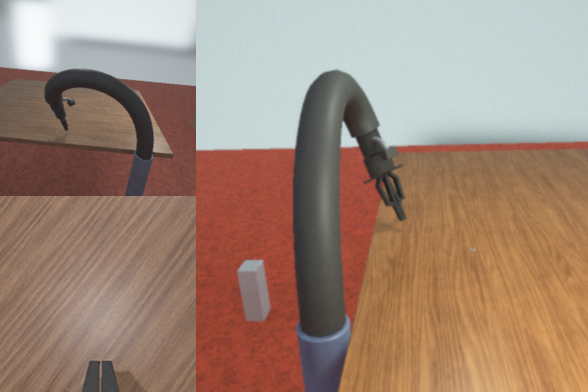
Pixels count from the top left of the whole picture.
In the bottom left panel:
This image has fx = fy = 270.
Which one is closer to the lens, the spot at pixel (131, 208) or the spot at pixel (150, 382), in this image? The spot at pixel (150, 382)
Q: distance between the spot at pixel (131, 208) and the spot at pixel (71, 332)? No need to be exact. Approx. 11 cm
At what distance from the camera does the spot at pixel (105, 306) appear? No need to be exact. Approx. 21 cm
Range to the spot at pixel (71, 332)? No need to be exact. Approx. 21 cm
